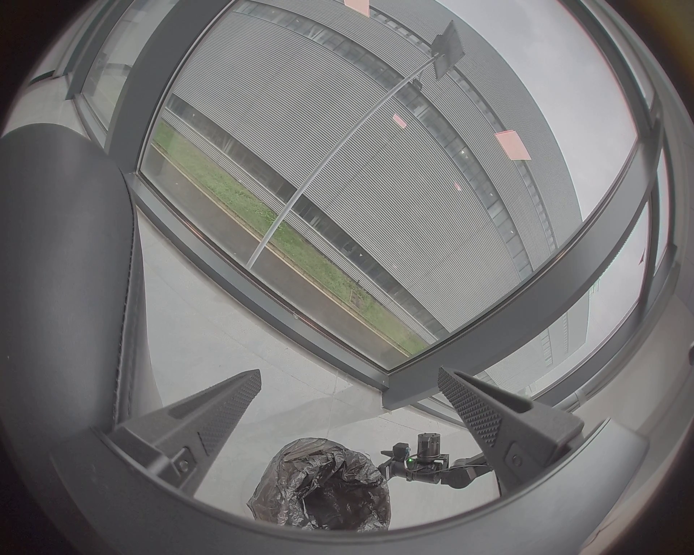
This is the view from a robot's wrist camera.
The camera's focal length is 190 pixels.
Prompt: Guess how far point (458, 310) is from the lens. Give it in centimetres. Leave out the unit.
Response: 62.9

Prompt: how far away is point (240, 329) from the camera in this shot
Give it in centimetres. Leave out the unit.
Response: 52.2

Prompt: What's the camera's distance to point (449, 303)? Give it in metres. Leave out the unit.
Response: 0.616

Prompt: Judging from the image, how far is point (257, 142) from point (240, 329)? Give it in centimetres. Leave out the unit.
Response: 54.4

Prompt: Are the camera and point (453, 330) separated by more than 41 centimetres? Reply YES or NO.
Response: YES

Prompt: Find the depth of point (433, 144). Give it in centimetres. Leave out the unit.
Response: 39.1

